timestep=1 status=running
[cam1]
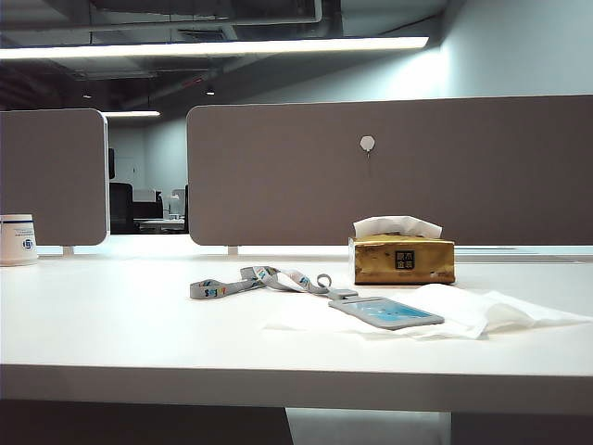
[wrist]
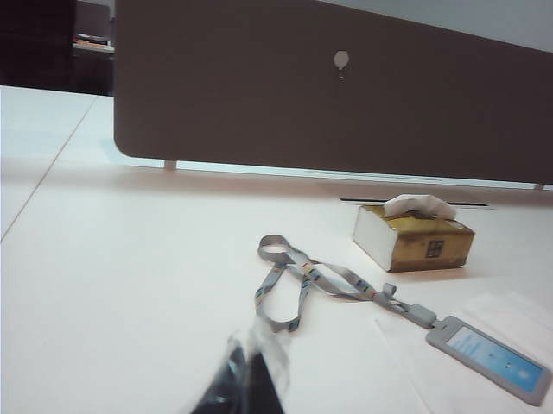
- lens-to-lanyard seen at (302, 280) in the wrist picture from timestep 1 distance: 47.0 cm
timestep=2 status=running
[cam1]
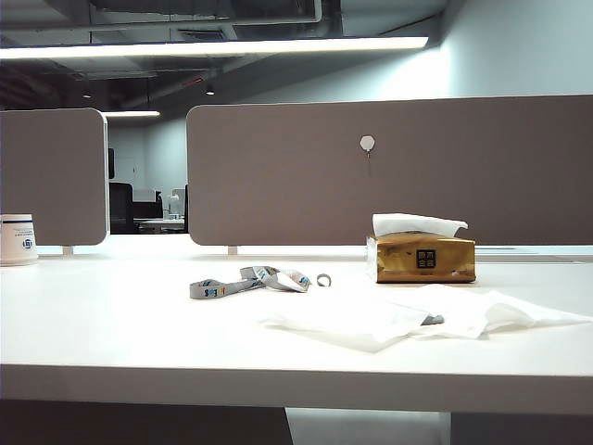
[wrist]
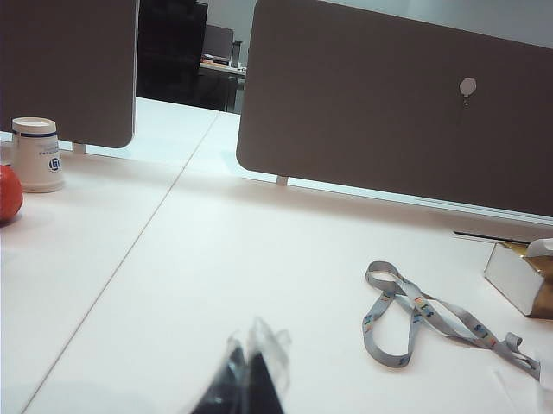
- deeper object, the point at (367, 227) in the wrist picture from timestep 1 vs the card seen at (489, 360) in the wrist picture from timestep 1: The point at (367, 227) in the wrist picture from timestep 1
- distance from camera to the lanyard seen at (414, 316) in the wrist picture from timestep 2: 44.7 cm
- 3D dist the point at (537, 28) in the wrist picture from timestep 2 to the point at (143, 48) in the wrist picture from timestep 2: 273.8 cm
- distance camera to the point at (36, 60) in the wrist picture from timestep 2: 67.2 cm
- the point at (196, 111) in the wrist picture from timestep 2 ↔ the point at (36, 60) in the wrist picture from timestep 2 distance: 71.6 cm
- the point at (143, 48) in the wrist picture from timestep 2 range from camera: 276.3 cm
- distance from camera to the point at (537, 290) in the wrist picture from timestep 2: 48.4 cm
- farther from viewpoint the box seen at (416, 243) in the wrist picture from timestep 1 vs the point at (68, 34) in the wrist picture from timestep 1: The point at (68, 34) in the wrist picture from timestep 1
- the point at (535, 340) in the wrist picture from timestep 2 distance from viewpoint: 45.2 cm
